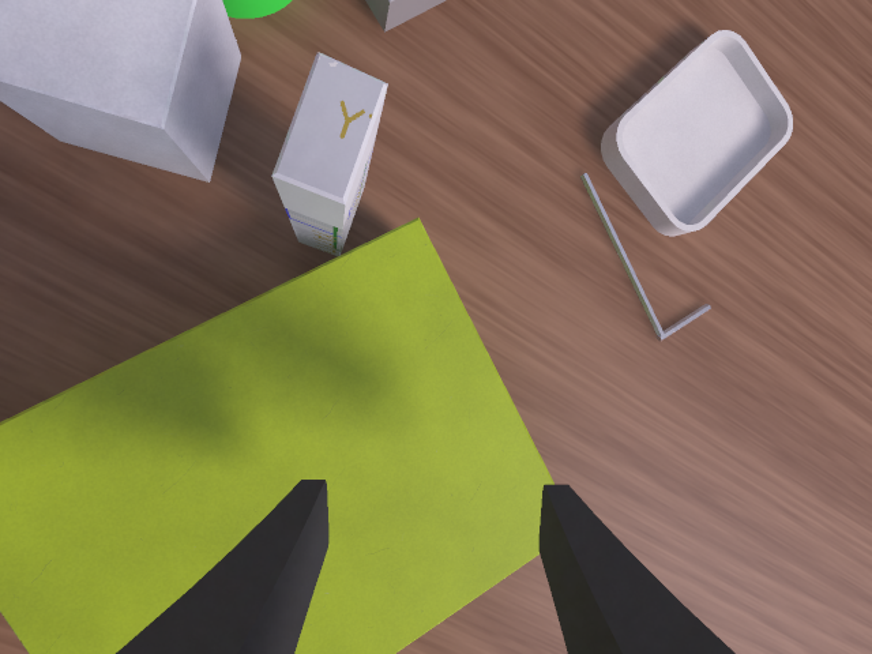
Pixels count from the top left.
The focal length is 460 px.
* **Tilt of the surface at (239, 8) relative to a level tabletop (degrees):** 90°
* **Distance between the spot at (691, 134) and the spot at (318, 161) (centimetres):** 17.3 centimeters
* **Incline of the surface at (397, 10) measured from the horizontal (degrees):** 90°
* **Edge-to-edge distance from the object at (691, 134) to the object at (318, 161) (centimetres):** 9.7 centimeters
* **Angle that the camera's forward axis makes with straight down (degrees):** 13°
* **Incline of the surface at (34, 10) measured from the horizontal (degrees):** 0°
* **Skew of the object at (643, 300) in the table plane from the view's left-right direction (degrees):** 61°
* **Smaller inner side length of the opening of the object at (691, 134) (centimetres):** 5.0 centimeters
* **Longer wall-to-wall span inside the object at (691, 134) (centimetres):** 7.2 centimeters
